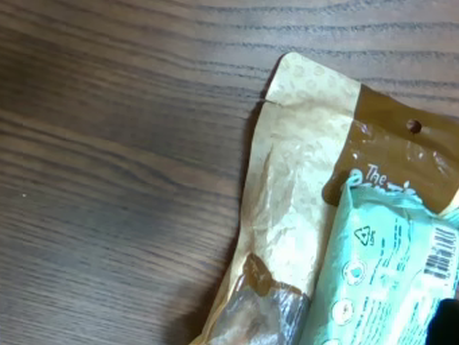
> If the robot turns its camera a little to the right, does the teal packet at <397, 247> move toward the middle of the view?
Yes
> If your eyes travel down the frame, which of the brown pouch at <339, 135> or the teal packet at <397, 247> is the final one they meet?
The teal packet
> If the photo were rotated 90 degrees clockwise, which would be further left: the brown pouch at <339, 135> or the teal packet at <397, 247>?
The teal packet
